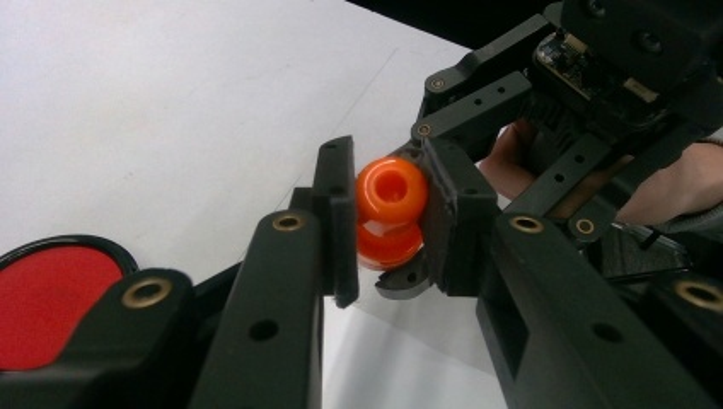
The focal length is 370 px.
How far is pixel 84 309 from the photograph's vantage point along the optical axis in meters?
0.16

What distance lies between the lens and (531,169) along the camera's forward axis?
0.19 metres

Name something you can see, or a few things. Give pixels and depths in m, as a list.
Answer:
- red disc [52,299]: 0.160 m

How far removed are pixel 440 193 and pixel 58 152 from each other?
240 mm

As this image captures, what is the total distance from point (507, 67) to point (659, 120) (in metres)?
0.06

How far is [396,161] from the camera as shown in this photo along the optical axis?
0.344 feet

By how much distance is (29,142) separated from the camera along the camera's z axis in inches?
8.66

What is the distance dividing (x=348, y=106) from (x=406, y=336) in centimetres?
19.1

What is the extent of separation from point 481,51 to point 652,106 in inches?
2.42

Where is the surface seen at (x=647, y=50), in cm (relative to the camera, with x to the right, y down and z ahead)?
(8.4, -4.6, 10.8)

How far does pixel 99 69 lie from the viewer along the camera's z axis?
0.889 ft

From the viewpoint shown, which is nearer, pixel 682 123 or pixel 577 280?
pixel 577 280

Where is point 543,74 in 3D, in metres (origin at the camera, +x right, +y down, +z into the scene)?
(0.067, -0.048, 0.135)

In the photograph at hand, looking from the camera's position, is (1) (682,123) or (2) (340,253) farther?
(1) (682,123)

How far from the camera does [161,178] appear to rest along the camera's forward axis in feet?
0.74

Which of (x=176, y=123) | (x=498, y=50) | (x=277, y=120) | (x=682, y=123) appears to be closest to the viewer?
(x=682, y=123)

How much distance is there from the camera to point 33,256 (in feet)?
0.55

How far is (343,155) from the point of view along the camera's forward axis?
0.321 feet
